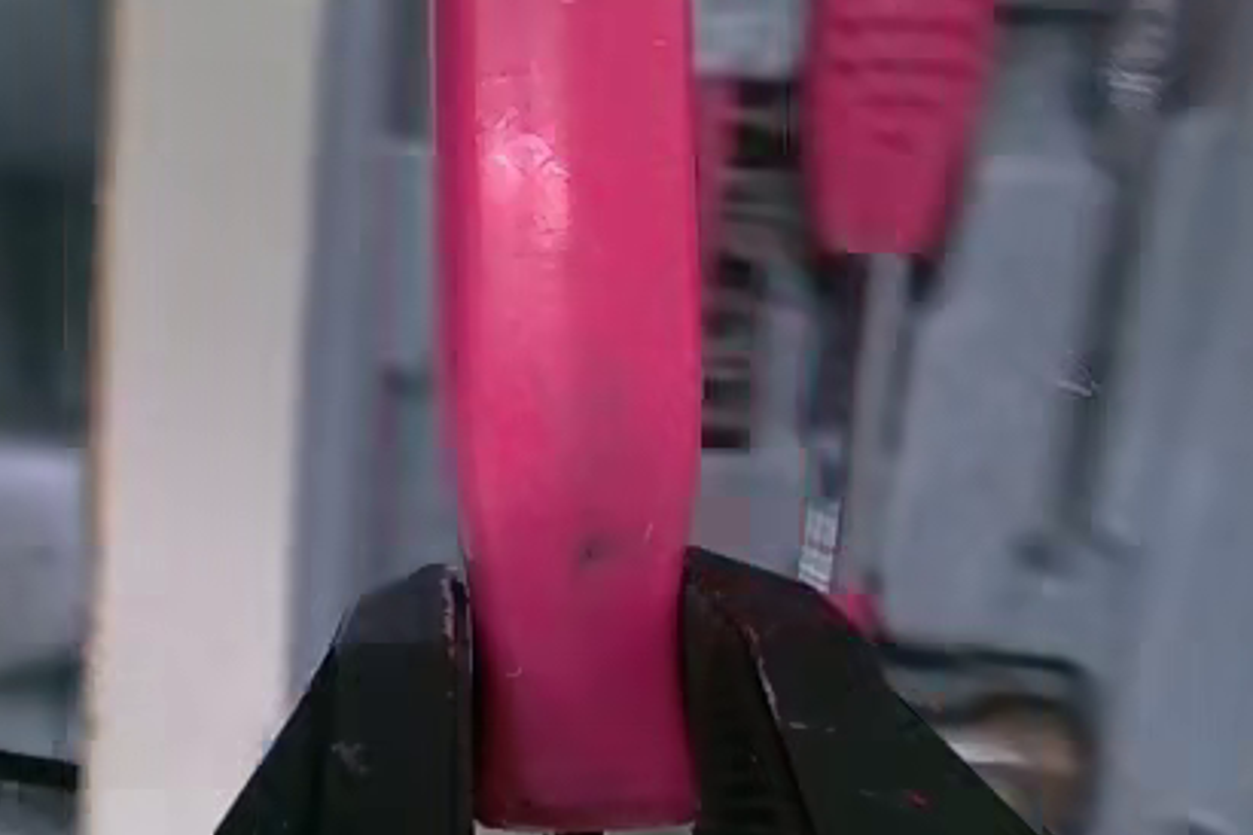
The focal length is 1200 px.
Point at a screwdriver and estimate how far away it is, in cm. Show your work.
Location: (565, 315)
Opposite edges: (458, 498), (693, 492)
Size in the image = √((693 - 458)² + (498 - 492)²) = 235 px
Real size ≈ 1.7 cm
Depth = focal length × real size / size in the image = 1200 × 1.7 / 235 = 8.7 cm
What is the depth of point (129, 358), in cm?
18.0
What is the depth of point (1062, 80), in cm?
14.8
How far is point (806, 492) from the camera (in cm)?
15.8
